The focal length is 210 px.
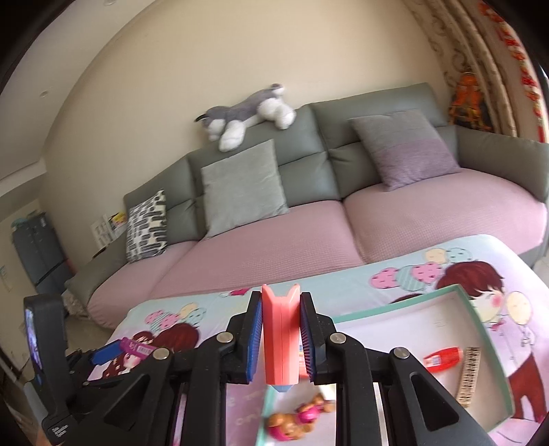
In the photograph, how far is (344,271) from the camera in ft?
1.401

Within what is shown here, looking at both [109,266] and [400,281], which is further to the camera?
[109,266]

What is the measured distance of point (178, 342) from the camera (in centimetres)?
38.2

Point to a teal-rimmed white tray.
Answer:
(494, 347)

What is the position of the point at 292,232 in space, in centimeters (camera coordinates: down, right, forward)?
(-3.4, 4.5, 69.2)

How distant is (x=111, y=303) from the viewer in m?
0.786

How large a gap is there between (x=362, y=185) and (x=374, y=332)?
0.761 meters

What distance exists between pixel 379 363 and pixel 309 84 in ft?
4.457

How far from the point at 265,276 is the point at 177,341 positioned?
27.2 centimetres

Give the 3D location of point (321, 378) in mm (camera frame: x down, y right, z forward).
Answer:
(48, 15, 62)

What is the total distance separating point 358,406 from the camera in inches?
1.64

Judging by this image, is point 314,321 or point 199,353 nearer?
point 199,353

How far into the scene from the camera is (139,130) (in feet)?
4.046

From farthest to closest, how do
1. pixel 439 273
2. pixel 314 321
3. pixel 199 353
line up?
pixel 439 273, pixel 314 321, pixel 199 353

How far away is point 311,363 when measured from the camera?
6.8 centimetres

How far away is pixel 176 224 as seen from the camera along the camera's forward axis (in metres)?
1.146

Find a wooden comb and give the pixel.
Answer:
[468, 377]

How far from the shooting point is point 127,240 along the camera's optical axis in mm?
1110

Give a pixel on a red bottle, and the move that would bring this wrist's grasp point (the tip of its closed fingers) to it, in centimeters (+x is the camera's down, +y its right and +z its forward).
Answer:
[442,359], offset (10.9, 20.4, 4.3)

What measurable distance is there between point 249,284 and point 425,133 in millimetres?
935
